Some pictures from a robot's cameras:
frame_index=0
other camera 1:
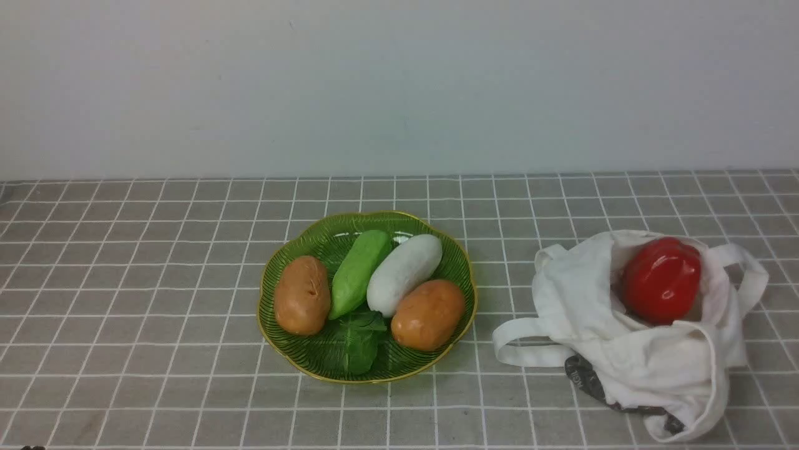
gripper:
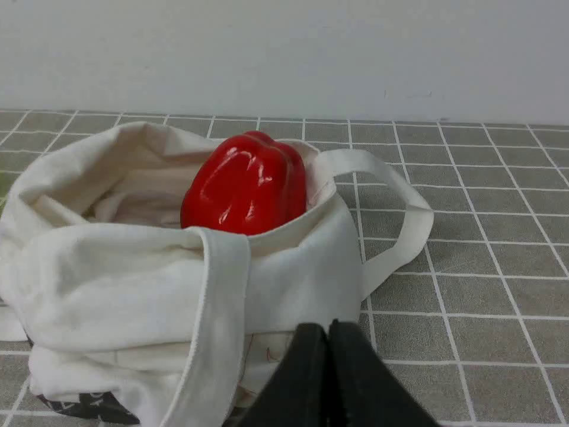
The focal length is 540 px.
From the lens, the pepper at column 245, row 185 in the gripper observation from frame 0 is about 33 centimetres away.
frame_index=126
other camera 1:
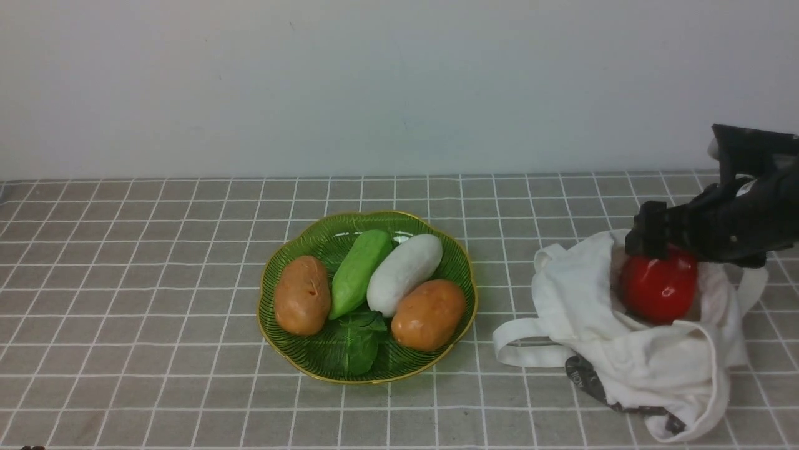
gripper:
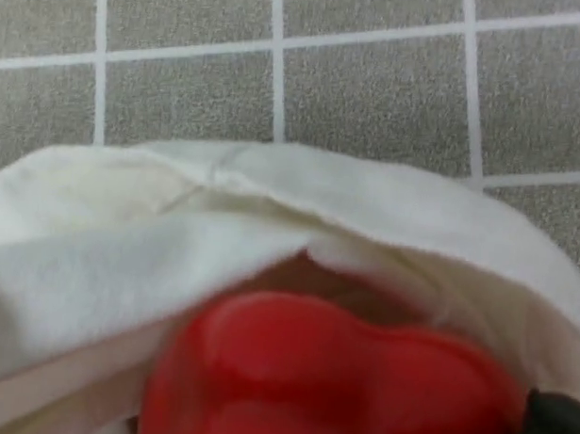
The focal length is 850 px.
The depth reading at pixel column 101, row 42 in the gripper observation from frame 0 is 53 centimetres.
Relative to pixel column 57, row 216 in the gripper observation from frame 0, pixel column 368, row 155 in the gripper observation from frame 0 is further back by 8 centimetres.
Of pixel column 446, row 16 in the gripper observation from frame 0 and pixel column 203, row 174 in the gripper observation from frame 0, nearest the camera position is pixel column 203, row 174 in the gripper observation from frame 0.
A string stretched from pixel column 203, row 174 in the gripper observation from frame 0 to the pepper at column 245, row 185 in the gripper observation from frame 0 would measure 4 centimetres.
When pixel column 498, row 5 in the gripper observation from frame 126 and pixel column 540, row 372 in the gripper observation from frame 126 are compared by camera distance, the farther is pixel column 498, row 5 in the gripper observation from frame 126.
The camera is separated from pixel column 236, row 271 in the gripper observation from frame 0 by 25 centimetres.
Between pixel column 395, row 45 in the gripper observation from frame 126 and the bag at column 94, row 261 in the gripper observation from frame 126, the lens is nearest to the bag at column 94, row 261 in the gripper observation from frame 126.
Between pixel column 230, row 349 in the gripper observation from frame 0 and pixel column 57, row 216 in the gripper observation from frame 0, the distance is 11 centimetres.
